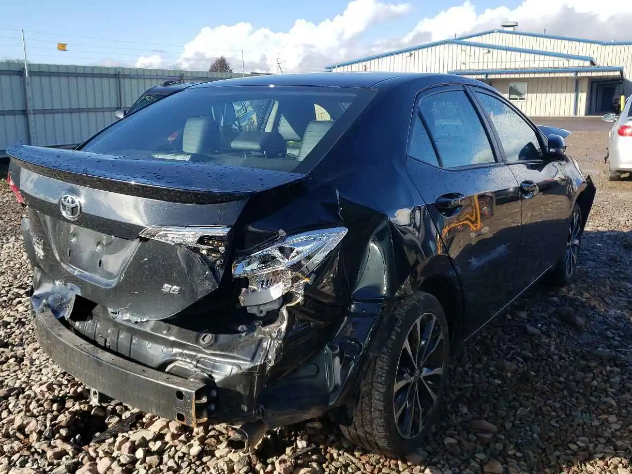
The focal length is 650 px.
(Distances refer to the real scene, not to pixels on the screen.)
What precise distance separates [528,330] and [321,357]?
2511 mm

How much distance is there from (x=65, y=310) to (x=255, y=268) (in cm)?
101

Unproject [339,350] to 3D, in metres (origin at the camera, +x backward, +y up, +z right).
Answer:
(-2.46, -0.43, 0.09)

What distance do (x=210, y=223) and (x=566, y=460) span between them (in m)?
2.04

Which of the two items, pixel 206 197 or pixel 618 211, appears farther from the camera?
pixel 618 211

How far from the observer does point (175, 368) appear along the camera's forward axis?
239 centimetres

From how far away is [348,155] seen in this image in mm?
2715

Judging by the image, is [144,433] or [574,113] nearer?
[144,433]

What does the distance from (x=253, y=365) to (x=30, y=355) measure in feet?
7.47

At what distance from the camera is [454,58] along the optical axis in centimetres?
4276

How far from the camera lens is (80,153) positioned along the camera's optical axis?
9.47 ft

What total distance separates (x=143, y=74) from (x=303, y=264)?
1848 cm

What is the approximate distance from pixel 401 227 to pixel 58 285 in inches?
59.5

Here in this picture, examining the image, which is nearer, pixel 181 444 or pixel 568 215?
pixel 181 444

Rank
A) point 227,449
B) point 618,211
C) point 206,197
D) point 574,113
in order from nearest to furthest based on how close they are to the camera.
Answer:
point 206,197 → point 227,449 → point 618,211 → point 574,113

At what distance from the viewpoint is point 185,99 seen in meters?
3.61

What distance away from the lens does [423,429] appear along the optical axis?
9.99ft

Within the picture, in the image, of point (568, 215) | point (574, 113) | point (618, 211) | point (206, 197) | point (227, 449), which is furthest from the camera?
point (574, 113)

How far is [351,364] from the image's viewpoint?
8.20 ft

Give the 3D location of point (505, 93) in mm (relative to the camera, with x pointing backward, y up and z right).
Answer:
(-41601, 9016, 11880)

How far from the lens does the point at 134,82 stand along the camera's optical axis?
19066mm

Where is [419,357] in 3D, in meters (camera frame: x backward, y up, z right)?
(-2.95, -0.54, 0.46)

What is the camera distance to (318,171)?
2.55m
